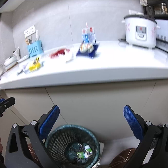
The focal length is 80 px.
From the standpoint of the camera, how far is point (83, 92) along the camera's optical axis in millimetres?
240

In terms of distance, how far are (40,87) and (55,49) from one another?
467 mm

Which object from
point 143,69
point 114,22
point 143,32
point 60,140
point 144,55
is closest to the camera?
point 143,69

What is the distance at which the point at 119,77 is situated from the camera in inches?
7.11

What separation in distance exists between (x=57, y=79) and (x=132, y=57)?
237mm

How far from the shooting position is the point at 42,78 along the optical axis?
207 mm

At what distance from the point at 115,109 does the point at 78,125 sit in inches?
8.98

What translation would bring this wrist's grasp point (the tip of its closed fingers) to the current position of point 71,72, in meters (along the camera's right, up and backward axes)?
(-0.045, 0.064, -0.060)

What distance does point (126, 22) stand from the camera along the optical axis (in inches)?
13.46

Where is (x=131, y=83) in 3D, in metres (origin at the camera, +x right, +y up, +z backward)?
(0.136, 0.002, -0.199)

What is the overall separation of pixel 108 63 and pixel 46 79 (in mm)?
175

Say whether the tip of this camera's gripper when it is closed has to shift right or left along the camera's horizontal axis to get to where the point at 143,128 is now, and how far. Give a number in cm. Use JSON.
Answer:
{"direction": "right", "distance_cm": 4.2}

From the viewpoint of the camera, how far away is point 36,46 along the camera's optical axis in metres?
0.597

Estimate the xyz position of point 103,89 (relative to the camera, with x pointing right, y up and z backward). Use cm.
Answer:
(5.5, -1.7, -22.6)

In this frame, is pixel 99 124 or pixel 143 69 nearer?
pixel 143 69

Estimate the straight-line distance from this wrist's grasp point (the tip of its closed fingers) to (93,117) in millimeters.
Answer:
228

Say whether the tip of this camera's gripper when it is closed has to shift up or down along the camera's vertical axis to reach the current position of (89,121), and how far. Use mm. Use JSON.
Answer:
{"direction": "down", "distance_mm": 145}

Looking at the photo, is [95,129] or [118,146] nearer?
[95,129]

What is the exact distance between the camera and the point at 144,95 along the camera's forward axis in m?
0.222

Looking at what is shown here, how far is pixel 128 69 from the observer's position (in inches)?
6.56

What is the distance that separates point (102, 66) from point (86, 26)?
1.860 feet

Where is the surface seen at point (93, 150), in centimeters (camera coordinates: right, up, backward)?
(4.5, -42.4, -37.4)

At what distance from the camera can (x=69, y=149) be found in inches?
17.60

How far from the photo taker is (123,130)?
423 mm

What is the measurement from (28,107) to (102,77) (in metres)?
0.422

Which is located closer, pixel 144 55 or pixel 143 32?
pixel 144 55

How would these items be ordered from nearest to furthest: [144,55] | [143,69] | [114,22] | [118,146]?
1. [143,69]
2. [144,55]
3. [114,22]
4. [118,146]
